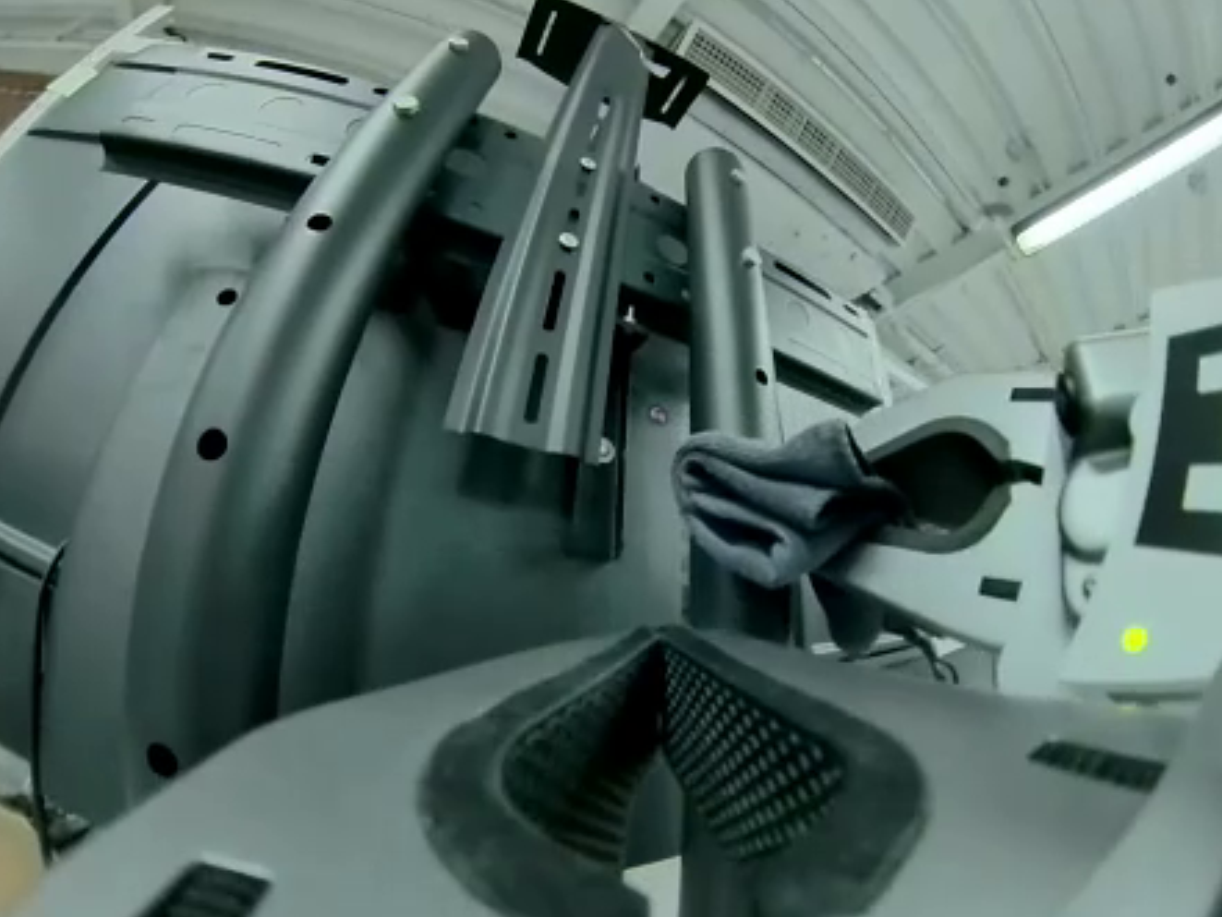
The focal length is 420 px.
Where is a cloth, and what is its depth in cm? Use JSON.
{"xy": [768, 508], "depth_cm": 13.1}
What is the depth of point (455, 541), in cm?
19.9
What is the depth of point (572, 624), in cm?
21.0
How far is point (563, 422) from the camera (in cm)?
20.1
